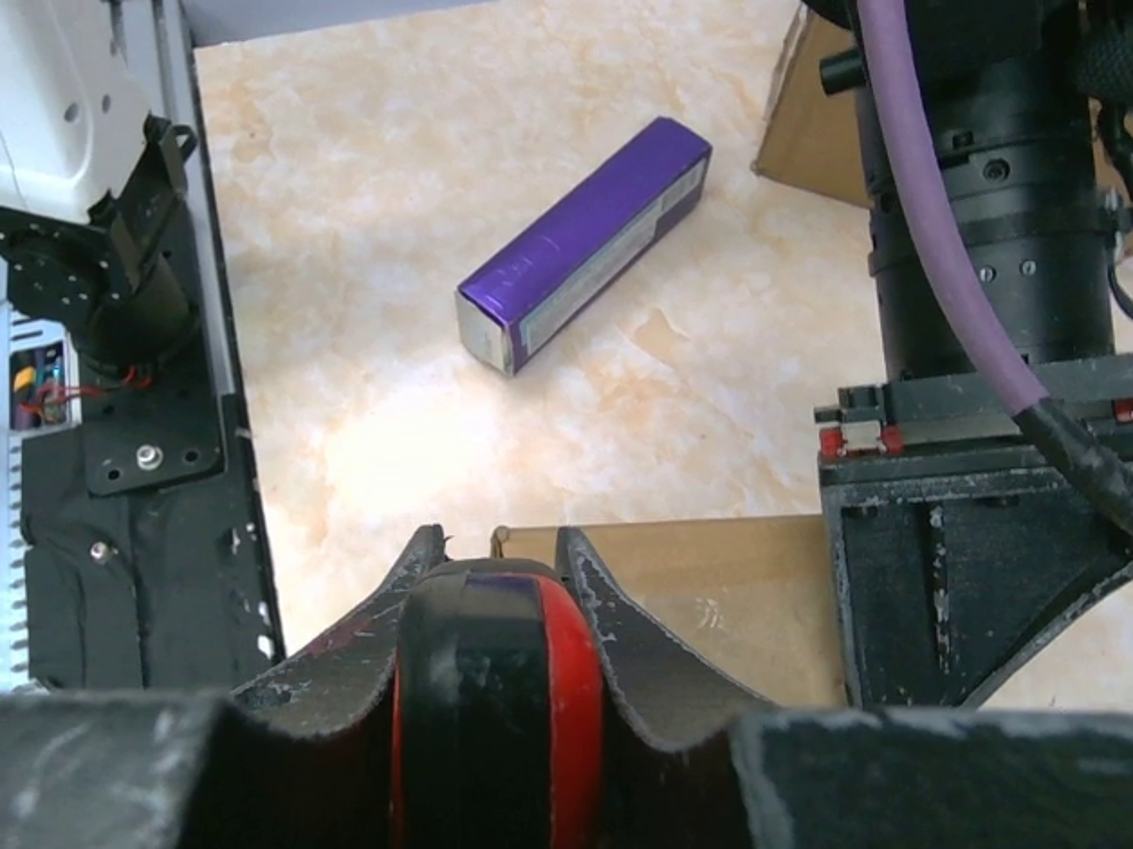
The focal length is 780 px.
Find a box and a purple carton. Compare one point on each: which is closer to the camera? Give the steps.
Box: pixel (809, 148), depth ≈ 49.5 cm
Purple carton: pixel (590, 235), depth ≈ 43.9 cm
Depths: 43.9 < 49.5
Closer to the camera: purple carton
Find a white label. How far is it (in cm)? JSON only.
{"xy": [543, 323], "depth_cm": 43.8}
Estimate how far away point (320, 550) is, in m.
0.407
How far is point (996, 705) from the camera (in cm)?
38.4
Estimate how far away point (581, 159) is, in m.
0.531
